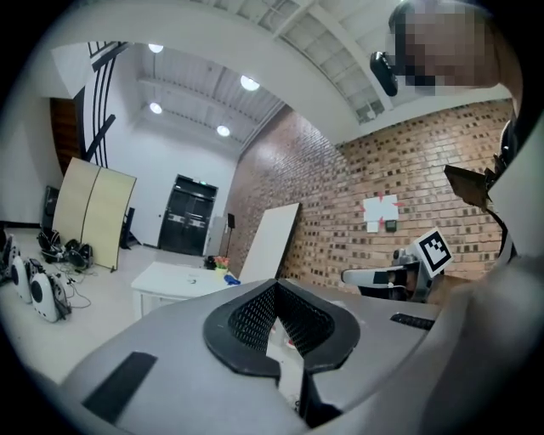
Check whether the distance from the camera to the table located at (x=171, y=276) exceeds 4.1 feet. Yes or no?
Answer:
no
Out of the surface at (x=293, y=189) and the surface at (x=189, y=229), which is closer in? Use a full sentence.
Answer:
Looking at the surface at (x=293, y=189) and the surface at (x=189, y=229), what sits nearer the lens is the surface at (x=293, y=189).
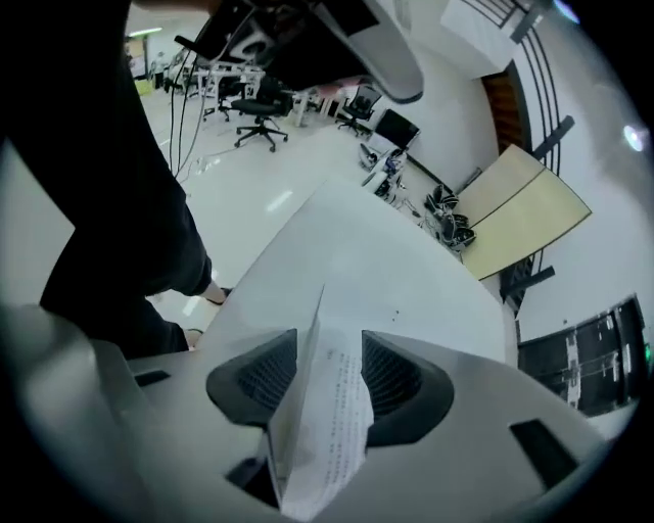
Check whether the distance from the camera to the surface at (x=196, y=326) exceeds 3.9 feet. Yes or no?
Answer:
no
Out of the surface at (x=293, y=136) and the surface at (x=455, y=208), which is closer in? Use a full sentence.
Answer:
Looking at the surface at (x=293, y=136) and the surface at (x=455, y=208), what sits nearer the lens is the surface at (x=293, y=136).
